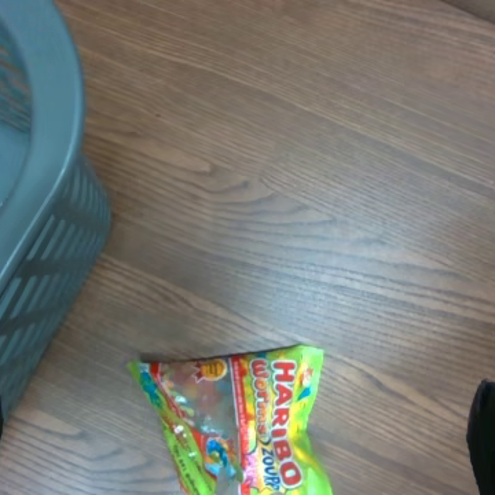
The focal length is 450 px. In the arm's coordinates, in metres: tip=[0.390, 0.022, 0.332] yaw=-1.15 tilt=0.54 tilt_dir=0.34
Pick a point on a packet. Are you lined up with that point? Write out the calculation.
Packet: pixel (233, 400)
Spot straight below the gripper: (213, 311)
Offset right in the picture ≈ 0.017 m
Offset up in the picture ≈ -0.074 m
Picture right, in the arm's axes = (cos(yaw), sin(yaw)) = (cos(-1.15), sin(-1.15)) = (0.408, -0.913)
Picture up, in the arm's axes = (-sin(yaw), cos(yaw)) = (0.913, 0.408)
Move = offset right · picture right + offset up · picture up = 0.017 · (0.408, -0.913) + (-0.074) · (0.913, 0.408) = (-0.061, -0.046) m
New position = tip + move = (0.390, 0.022) + (-0.061, -0.046) = (0.329, -0.024) m
Distance to move = √((-0.061)² + (-0.046)²) = 0.076 m
Lined up (within 0.02 m)? 0.076 ≥ 0.02, so no
